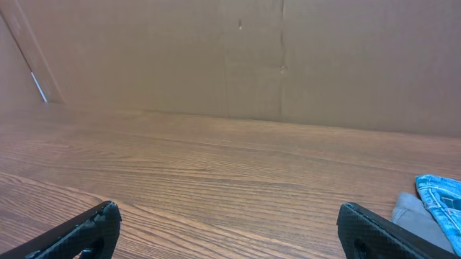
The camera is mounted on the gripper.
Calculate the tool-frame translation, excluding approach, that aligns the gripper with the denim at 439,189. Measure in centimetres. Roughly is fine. Shift 30 cm right and 15 cm down.
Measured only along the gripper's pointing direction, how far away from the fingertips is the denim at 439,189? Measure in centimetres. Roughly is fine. 20 cm more.
